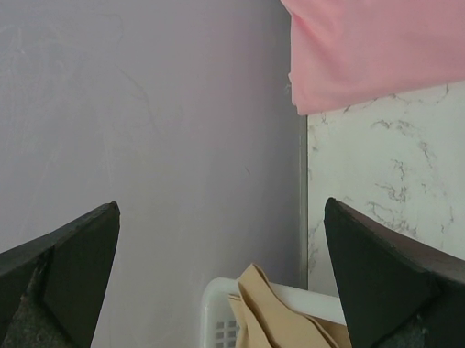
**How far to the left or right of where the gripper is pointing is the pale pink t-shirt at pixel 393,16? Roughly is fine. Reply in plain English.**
For the fingers to line up with the pale pink t-shirt at pixel 393,16, the hand should shift 6 inches to the right.

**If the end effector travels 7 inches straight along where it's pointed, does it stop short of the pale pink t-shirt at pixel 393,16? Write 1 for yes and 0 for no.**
1

